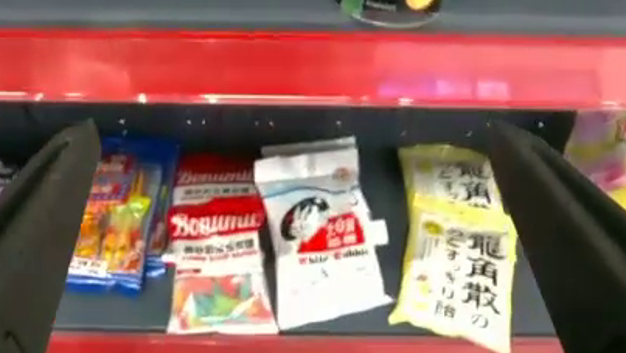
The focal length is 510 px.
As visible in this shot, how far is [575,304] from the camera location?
0.318 ft

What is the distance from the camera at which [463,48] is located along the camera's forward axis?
0.28m

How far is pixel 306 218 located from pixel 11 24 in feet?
1.46

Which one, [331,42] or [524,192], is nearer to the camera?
[524,192]

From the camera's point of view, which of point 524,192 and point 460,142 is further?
point 460,142

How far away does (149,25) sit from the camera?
0.27 metres

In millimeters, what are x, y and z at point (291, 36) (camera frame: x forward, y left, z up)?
(270, 12, 75)

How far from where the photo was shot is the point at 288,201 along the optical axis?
659mm

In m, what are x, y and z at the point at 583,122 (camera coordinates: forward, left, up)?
(0.707, -0.348, 0.072)

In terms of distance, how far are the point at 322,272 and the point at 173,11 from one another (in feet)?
1.37

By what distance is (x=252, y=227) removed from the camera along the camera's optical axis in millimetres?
635

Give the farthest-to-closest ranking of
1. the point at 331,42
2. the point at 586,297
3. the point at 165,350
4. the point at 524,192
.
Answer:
the point at 165,350
the point at 331,42
the point at 524,192
the point at 586,297

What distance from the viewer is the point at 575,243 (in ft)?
0.32

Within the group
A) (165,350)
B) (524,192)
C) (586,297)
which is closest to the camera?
(586,297)

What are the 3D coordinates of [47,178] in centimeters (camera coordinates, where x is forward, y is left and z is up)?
(9.4, 5.2, 0.0)

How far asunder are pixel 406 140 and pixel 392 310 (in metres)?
0.27

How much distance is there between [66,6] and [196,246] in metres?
0.40

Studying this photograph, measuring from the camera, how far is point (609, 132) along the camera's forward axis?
2.287 feet

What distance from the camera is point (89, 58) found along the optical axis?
26.1cm

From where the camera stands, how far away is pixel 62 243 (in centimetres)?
9.6

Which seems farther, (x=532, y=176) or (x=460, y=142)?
(x=460, y=142)

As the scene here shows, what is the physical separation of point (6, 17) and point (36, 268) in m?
0.24

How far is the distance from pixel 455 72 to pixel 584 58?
0.07 m
